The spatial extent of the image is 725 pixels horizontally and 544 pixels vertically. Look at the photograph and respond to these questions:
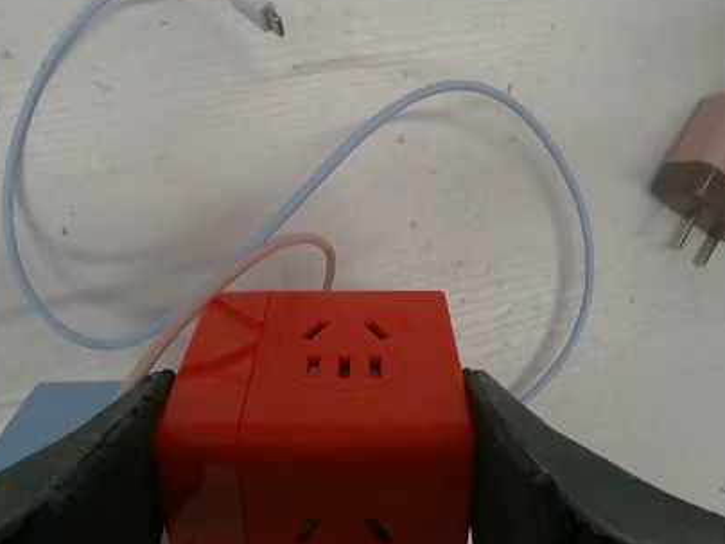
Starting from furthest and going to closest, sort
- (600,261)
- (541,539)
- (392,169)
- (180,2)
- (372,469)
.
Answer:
(600,261), (392,169), (180,2), (372,469), (541,539)

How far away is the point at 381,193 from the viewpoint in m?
0.250

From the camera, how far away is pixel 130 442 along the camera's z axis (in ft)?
0.367

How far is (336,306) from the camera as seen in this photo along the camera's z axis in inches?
6.40

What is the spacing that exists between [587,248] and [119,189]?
0.564ft

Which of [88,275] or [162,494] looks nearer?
[162,494]

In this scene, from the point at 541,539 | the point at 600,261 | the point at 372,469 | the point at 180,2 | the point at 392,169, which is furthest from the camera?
the point at 600,261

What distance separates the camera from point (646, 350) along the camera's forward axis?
0.279 m

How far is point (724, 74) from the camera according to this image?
0.267 metres

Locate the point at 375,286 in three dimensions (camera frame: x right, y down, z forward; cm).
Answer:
(0.5, 0.5, 25.4)

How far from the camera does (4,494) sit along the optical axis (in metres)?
0.086

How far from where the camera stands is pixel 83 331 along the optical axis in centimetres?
23.8

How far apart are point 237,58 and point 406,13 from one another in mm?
60

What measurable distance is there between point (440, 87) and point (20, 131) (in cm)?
14.2

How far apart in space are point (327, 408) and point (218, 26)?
0.154m

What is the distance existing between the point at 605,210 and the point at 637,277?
30mm

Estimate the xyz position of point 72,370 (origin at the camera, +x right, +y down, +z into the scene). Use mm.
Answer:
(-99, 34, 239)

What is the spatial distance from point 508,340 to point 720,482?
118mm

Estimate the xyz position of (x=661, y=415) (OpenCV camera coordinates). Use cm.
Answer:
(12.2, 5.9, 28.4)

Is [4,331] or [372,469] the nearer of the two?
[372,469]

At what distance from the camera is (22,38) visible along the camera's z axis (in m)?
0.221

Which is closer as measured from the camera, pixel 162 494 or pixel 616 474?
pixel 616 474

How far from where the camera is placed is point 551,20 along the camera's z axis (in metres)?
0.252
